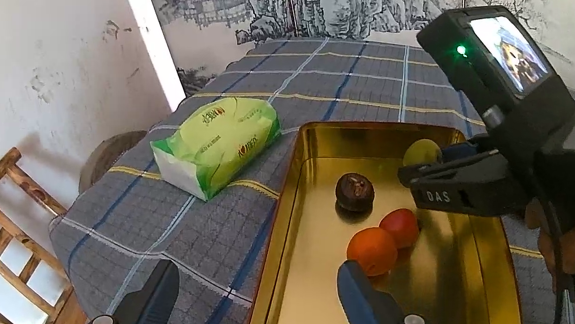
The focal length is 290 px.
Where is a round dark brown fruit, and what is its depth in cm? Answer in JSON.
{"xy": [354, 191], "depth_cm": 24.7}
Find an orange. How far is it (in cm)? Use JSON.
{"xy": [373, 249], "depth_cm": 18.9}
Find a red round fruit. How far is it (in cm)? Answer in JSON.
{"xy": [401, 223], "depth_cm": 20.5}
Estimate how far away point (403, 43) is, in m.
0.658
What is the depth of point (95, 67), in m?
0.800
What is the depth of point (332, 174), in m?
0.298
